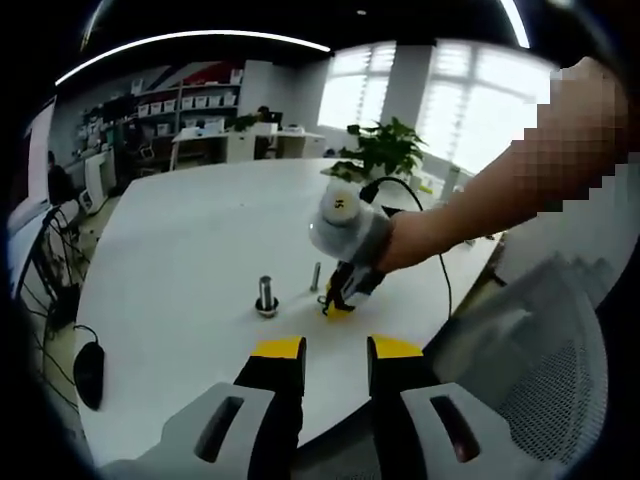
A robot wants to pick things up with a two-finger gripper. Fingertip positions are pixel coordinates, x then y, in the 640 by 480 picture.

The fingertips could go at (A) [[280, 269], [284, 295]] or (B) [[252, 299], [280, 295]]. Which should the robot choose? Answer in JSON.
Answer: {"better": "B", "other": "misses"}

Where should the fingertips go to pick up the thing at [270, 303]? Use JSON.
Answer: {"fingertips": [[249, 298], [283, 294]]}

